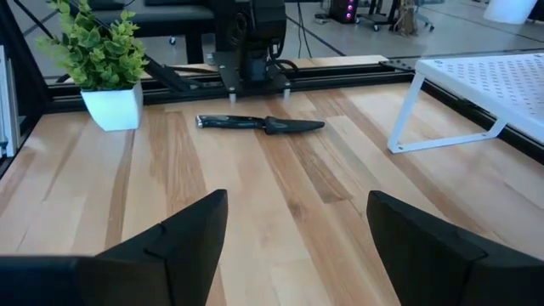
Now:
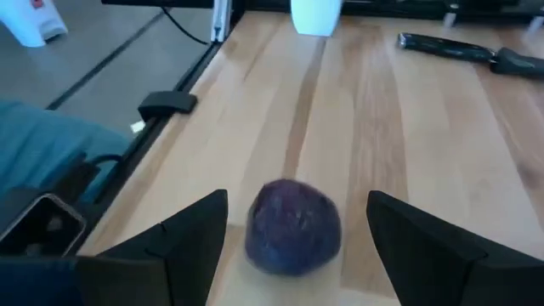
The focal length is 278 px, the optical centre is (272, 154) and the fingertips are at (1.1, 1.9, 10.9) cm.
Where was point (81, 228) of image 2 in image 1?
out of view
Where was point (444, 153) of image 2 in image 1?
[241, 210]
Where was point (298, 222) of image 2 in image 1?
out of view
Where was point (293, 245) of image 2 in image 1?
out of view
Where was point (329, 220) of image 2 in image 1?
out of view
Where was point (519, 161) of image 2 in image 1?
[288, 199]
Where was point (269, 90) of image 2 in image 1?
[78, 198]
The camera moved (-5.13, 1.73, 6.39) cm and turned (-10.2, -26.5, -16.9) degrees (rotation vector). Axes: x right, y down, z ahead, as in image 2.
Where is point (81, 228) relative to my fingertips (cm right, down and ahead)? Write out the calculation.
Same point in image 1: out of view, so can't triangulate
Depth ~ 19.6 cm
Right of the camera ~ -13.7 cm
Down from the camera ~ 5.2 cm
From the fingertips = (right, down, depth) - fingertips = (-13.7, 5.2, 19.6) - (1.1, 1.9, 10.9) = (-14.8, 3.3, 8.7) cm
Would the fingertips close on that exact spot? no
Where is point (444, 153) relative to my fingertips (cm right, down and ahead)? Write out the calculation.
Same point in image 1: (241, 210)
Lens distortion: small
With the camera's turn undone = (241, 210) rotated by (10.2, 26.5, 16.9) degrees = (363, 169)
Parallax in x = 363 - 444 = -81 px
Pixels from centre = 363 - 272 = 91 px
Depth = (focal length * move right - pixels from centre * move ahead) / parallax = (278 * (-5.13) - 91 * 6.39) / (-81) = (-1426.14 - 581.49) / (-81) = -2007.63 / (-81) = 24.8 cm
Right of the camera ~ 15.5 cm
Down from the camera ~ -0.1 cm
From the fingertips = (right, down, depth) - fingertips = (15.5, -0.1, 24.8) - (1.1, 1.9, 10.9) = (14.4, -2.0, 13.9) cm
Would the fingertips close on that exact spot? no
